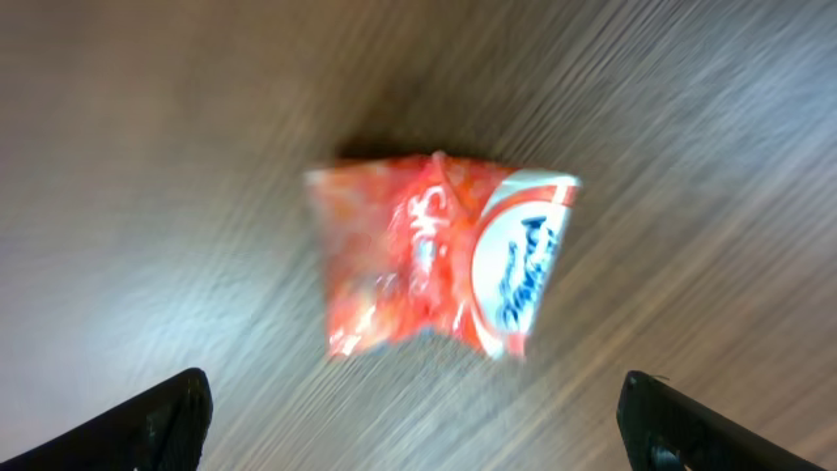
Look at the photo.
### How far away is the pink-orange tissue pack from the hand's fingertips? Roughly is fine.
approximately 4 cm

